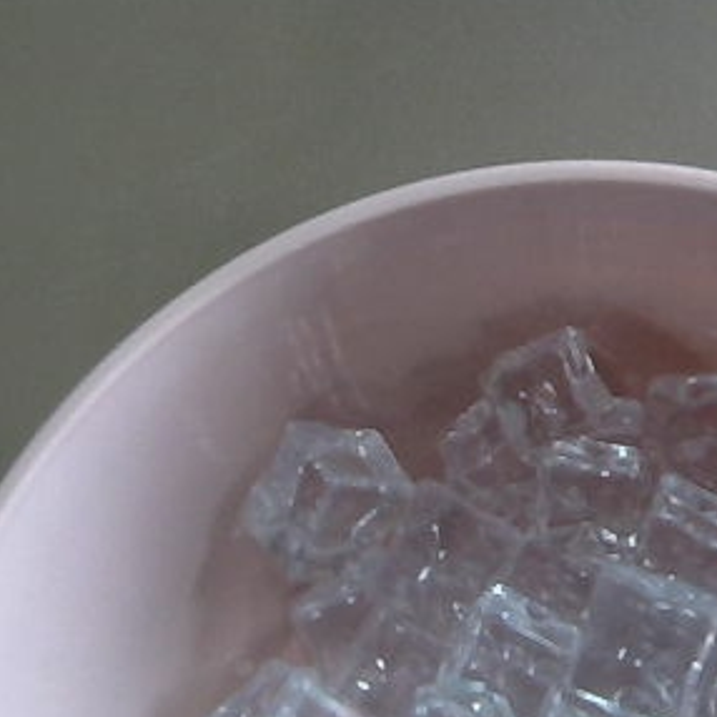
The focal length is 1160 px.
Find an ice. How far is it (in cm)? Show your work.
Pixel: (329, 495)
Opposite edges: (265, 548), (378, 434)
Apparent size = √((378 − 265)² + (548 − 434)²) = 161 px
Physical size ≈ 3.1 cm
Distance from the camera = focal length × physical size / apparent size = 1160 × 3.1 / 161 = 22.3 cm
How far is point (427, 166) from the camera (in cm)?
27.8
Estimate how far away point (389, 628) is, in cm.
21.7
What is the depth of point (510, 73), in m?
0.280
